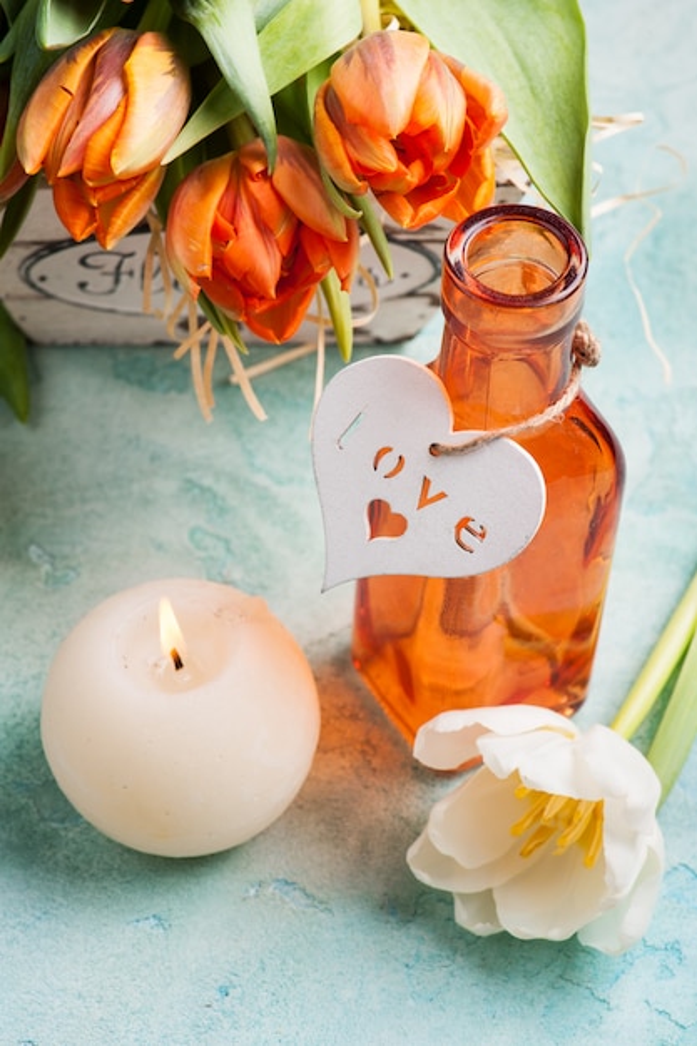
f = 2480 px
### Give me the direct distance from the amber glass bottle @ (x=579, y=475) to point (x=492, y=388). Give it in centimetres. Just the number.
3.8

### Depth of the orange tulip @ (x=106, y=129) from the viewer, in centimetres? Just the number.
60.2

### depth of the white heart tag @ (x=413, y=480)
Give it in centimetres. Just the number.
62.6

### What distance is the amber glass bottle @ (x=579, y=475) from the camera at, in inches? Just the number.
25.8

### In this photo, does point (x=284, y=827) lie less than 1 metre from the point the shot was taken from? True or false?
true

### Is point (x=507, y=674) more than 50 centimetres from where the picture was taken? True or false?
true

